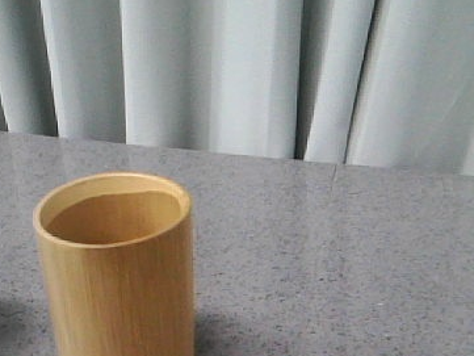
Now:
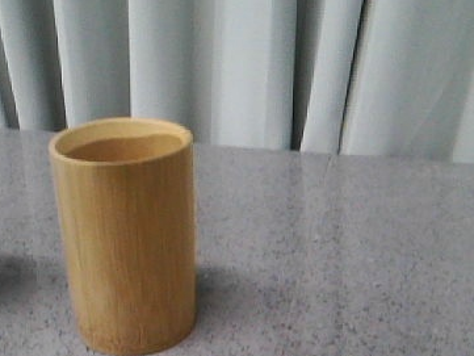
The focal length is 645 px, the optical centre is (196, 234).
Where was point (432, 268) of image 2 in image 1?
[446, 314]
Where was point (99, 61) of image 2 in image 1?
[90, 60]
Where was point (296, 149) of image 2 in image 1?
[300, 158]
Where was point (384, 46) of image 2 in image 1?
[395, 54]
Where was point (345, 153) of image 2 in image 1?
[352, 163]
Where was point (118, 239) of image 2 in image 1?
[111, 322]
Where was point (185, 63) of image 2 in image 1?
[183, 65]
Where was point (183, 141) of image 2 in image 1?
[181, 207]
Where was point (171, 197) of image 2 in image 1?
[168, 276]
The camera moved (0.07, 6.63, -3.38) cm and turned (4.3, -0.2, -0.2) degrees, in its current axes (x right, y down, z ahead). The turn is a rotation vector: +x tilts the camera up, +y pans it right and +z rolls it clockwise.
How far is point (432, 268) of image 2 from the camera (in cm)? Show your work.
In image 1: (446, 314)
Lens distortion: small
Without the rotation = (446, 314) rotated by (-4.3, 0.2, 0.2) degrees = (451, 365)
Disparity in y = 365 − 268 = 97 px
Pixels from centre = 365 − 234 = 131 px
Depth = (focal length × move down − pixels from centre × move ahead) / disparity = (645 × 6.63 − 131 × (-3.38)) / 97 = (4276.35 − (-442.78)) / 97 = 4719.13 / 97 = 48.7 cm
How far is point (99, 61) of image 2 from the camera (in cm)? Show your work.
In image 1: (90, 60)
Lens distortion: small
Without the rotation = (90, 60) rotated by (-4.3, 0.2, 0.2) degrees = (95, 111)
Disparity in y = 111 − 61 = 50 px
Pixels from centre = 111 − 234 = -123 px
Depth = (focal length × move down − pixels from centre × move ahead) / disparity = (645 × 6.63 − (-123) × (-3.38)) / 50 = (4276.35 − 415.74) / 50 = 3860.61 / 50 = 77.2 cm
